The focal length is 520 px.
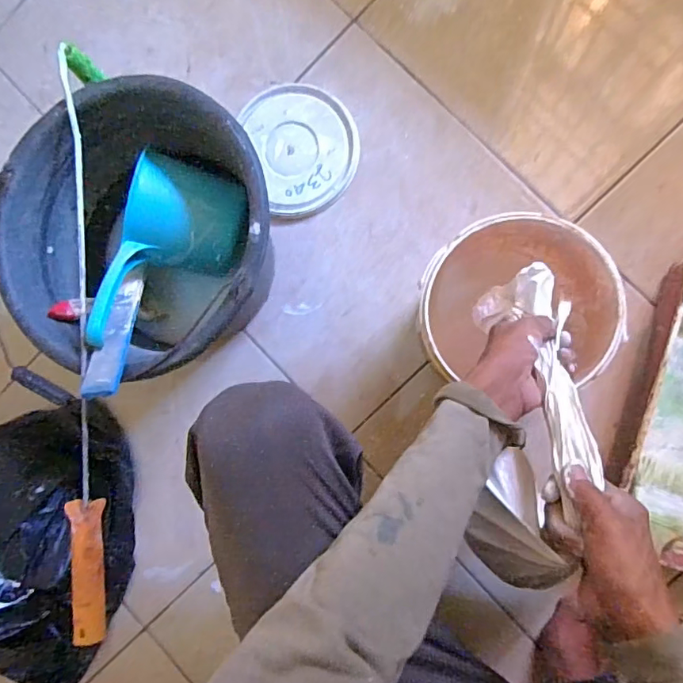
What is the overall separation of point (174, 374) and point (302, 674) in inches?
20.17

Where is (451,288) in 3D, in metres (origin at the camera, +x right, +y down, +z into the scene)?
(0.133, -0.063, 0.638)

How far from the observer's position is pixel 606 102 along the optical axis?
681 mm

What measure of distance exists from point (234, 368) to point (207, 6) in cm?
52.1

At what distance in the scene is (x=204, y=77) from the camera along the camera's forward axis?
738 millimetres

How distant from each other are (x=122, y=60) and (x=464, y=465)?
29.11 inches

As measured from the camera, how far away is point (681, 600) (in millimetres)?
636

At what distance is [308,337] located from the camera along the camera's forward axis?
70.7 cm

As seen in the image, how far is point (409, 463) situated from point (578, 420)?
155mm

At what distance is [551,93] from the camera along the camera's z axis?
68.9 centimetres

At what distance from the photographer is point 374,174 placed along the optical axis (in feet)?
2.309

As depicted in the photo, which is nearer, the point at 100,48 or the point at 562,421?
the point at 562,421

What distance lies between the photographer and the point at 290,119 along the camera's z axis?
2.353 feet

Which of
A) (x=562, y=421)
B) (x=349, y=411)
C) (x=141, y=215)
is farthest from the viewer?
(x=349, y=411)

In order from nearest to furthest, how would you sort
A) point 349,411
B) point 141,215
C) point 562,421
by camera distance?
point 562,421 < point 141,215 < point 349,411

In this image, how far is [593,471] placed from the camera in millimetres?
403

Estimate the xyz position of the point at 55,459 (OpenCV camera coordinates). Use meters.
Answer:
(-0.378, 0.156, 0.665)

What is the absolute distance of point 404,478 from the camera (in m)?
0.365

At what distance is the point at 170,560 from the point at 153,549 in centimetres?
3.0

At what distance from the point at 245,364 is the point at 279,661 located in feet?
1.529

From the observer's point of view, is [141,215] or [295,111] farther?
[295,111]

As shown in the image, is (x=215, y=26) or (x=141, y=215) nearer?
(x=141, y=215)

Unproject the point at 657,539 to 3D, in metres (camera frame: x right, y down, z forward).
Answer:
(0.356, 0.225, 0.588)
